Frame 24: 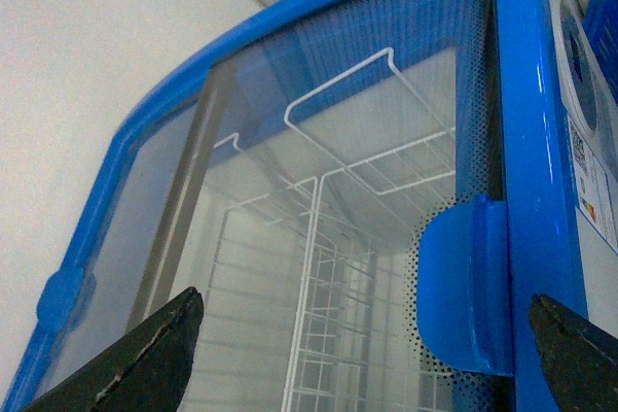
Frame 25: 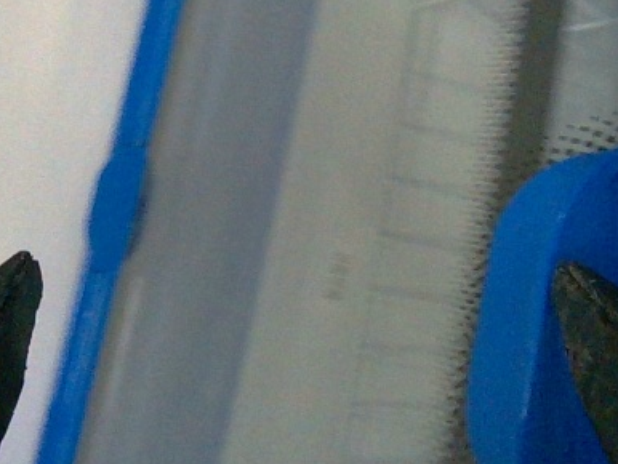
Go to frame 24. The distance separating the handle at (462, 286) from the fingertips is 3.5 inches.
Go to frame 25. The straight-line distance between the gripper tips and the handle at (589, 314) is 1.7 inches.
